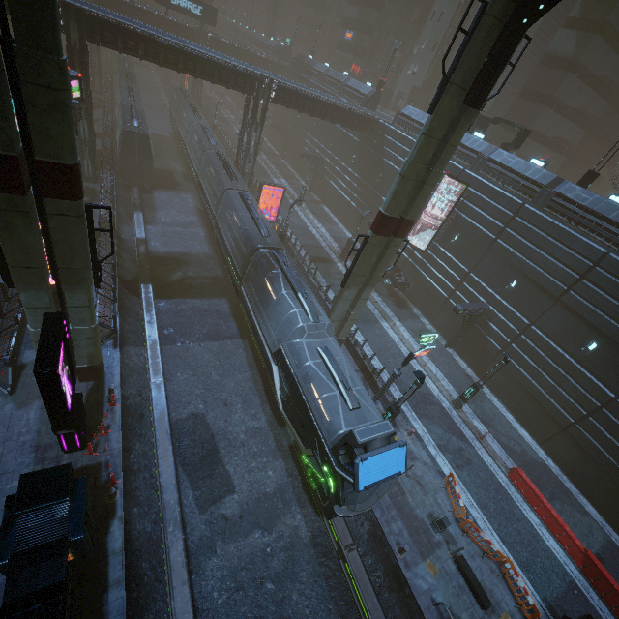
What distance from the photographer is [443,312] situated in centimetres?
2773

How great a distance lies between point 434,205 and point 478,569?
25511 millimetres

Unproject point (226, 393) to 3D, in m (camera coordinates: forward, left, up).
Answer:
(17.77, 4.75, -4.80)

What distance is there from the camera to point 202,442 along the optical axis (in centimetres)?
1532

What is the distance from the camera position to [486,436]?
808 inches

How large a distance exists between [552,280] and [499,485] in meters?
13.3

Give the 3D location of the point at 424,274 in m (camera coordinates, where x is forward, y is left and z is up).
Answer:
(29.12, -10.79, 3.32)

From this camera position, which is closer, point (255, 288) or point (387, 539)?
point (387, 539)

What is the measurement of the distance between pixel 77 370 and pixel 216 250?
54.1 feet

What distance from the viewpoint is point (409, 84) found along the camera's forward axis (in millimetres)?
45219

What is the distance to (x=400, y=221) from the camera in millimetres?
15695

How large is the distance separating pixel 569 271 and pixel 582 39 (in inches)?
1066

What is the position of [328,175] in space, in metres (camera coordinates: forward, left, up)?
(41.81, -2.55, 18.10)

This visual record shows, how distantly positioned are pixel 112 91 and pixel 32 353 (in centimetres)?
4885

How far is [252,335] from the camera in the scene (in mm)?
21562

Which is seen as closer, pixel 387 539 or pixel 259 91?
pixel 387 539

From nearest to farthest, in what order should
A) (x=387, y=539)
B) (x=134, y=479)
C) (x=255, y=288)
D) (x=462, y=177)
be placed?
(x=134, y=479) < (x=387, y=539) < (x=255, y=288) < (x=462, y=177)

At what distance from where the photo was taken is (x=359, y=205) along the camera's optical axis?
36.6 metres

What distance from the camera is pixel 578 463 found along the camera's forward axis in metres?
19.7

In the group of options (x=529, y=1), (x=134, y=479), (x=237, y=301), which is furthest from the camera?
(x=237, y=301)

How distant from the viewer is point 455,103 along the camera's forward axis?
12125mm

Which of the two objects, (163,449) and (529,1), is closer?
(529,1)

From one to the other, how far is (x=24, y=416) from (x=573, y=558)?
88.3 ft
